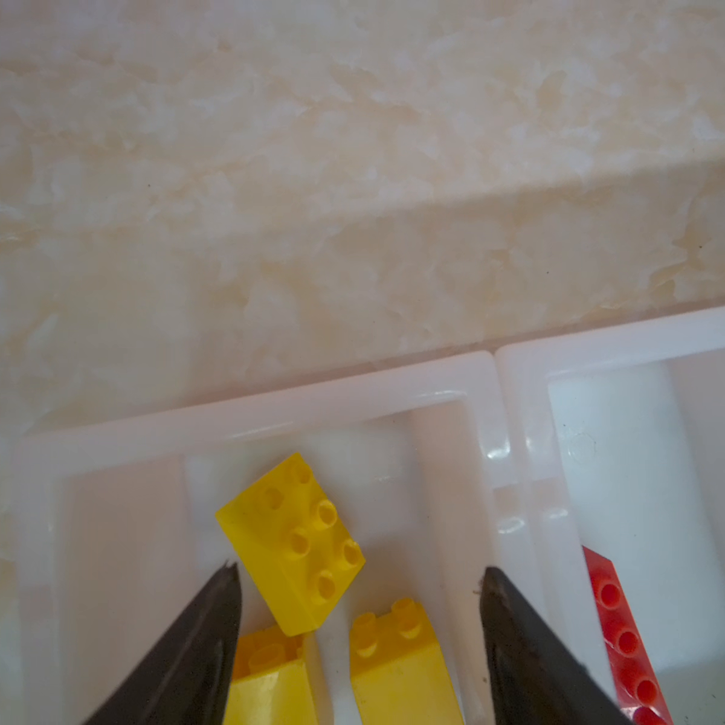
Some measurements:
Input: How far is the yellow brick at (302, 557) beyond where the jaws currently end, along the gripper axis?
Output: For the fingertips to be even with the yellow brick at (302, 557), the arm must advance 4.0 centimetres.
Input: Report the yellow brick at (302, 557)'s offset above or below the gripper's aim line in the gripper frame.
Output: The up/down offset of the yellow brick at (302, 557) from the tool axis, in the gripper's frame, is 4.0 centimetres down.
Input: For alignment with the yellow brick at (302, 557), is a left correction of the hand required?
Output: yes
